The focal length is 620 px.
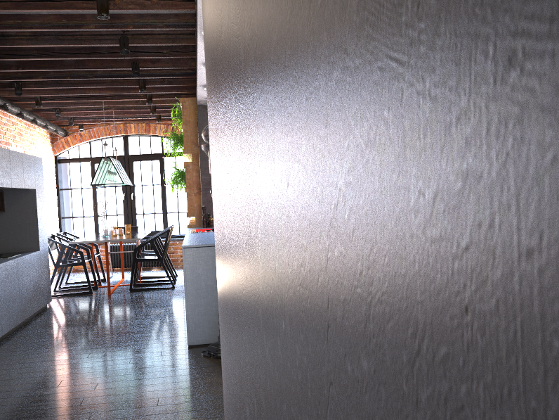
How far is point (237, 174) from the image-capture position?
3.74 ft

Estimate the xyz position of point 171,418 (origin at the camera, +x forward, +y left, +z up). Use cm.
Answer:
(350, 61, -117)

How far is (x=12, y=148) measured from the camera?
355 inches

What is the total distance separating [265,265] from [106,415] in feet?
10.6

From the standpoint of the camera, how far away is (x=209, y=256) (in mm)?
5157

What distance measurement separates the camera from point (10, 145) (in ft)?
29.3

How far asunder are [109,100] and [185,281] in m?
4.31

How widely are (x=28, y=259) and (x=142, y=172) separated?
4164cm

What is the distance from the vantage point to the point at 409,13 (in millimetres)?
210

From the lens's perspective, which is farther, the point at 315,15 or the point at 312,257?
the point at 312,257

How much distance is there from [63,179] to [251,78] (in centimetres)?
1202

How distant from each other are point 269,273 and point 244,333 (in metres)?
0.51

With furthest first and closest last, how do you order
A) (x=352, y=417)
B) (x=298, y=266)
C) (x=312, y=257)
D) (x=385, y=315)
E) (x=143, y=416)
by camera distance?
(x=143, y=416) → (x=298, y=266) → (x=312, y=257) → (x=352, y=417) → (x=385, y=315)

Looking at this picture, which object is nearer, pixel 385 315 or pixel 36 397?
pixel 385 315

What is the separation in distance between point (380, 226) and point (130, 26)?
204 inches

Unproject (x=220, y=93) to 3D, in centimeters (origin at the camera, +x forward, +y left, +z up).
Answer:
(159, 15, 30)

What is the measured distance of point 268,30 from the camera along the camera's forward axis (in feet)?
1.91

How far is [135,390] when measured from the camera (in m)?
4.06

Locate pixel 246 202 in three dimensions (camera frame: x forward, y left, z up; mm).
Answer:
(962, 51, 11)

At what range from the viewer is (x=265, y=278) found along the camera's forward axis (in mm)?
736

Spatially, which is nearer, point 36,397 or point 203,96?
point 36,397

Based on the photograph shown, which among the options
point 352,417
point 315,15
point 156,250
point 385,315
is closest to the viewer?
point 385,315

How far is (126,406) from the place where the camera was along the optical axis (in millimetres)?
3736
